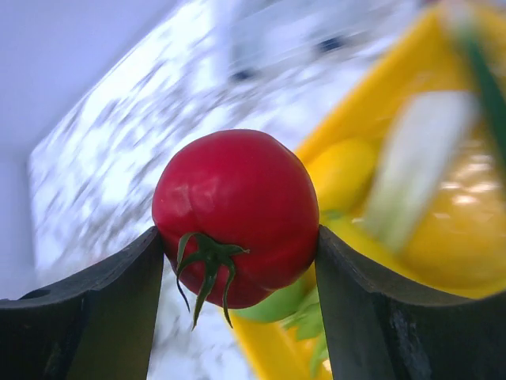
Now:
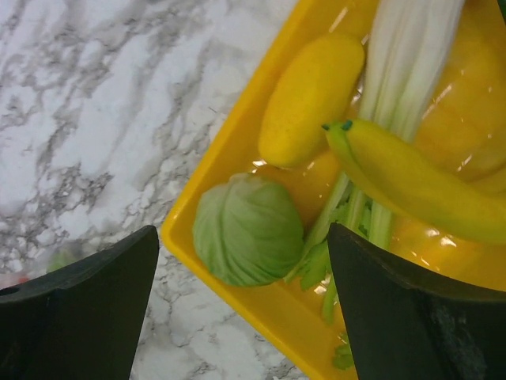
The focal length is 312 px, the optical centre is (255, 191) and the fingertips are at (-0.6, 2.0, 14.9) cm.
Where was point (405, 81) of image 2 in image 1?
[403, 192]
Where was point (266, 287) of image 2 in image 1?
[267, 326]
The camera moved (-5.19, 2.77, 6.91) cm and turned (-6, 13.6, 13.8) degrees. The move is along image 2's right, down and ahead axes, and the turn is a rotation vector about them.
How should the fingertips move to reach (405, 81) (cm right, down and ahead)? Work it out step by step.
In image 1: (403, 192)
Lens distortion: small
Corrected for the turn = (403, 192) rotated by (6, -13.6, -13.8) degrees = (314, 136)
Shift in x = 314 - 405 = -91 px
Pixels from centre = 314 - 255 = 59 px
Depth = (focal length × move right - pixels from centre × move ahead) / shift = (312 × (-5.19) - 59 × 6.91) / (-91) = (-1619.28 - 407.69) / (-91) = -2026.97 / (-91) = 22.3 cm
Right of the camera ≈ 10.9 cm
Down from the camera ≈ -8.0 cm
From the fingertips = (right, down, depth) - fingertips = (10.9, -8.0, 22.3) - (-0.6, 2.0, 14.9) = (11.5, -10.0, 7.4) cm
Would closing now pinch that exact spot? no
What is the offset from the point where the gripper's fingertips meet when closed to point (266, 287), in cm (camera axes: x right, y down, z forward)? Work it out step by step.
In image 1: (267, 326)
Lens distortion: small
Corrected for the turn = (267, 326) rotated by (6, -13.6, -13.8) degrees = (221, 292)
Shift in x = 221 - 266 = -45 px
Pixels from centre = 221 - 255 = -34 px
Depth = (focal length × move right - pixels from centre × move ahead) / shift = (312 × (-5.19) - (-34) × 6.91) / (-45) = (-1619.28 - (-234.94)) / (-45) = -1384.34 / (-45) = 30.8 cm
Right of the camera = (x - centre x) × depth / focal length = (266 - 255) × 30.8 / 312 = 1.1 cm
Down from the camera = (y - centre y) × depth / focal length = (287 - 191) × 30.8 / 312 = 9.5 cm
From the fingertips = (right, down, depth) - fingertips = (1.1, 9.5, 30.8) - (-0.6, 2.0, 14.9) = (1.7, 7.5, 15.9) cm
Would closing now pinch that exact spot? no
